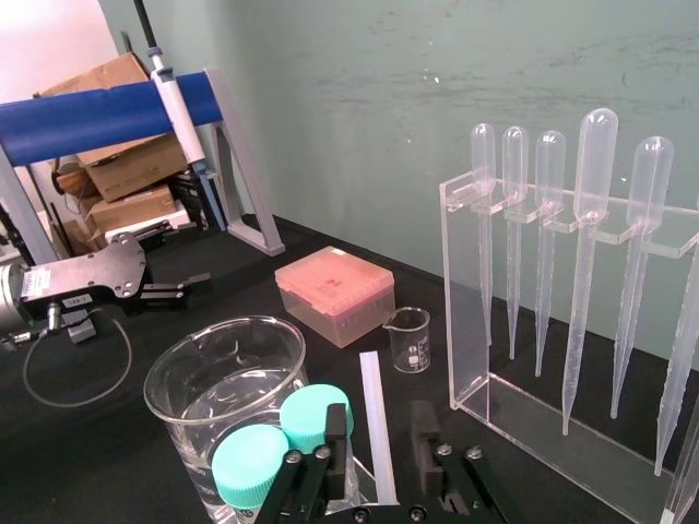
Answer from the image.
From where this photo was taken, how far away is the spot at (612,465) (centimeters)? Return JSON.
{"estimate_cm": 27.9}
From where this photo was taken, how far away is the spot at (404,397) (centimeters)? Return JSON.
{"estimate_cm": 37.1}
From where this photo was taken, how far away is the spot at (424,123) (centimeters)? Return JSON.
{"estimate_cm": 81.2}
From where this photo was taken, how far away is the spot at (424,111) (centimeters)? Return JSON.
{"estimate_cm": 80.1}
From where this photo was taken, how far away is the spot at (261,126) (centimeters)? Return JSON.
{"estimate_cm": 133.0}
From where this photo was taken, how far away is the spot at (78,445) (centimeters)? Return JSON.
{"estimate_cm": 37.6}
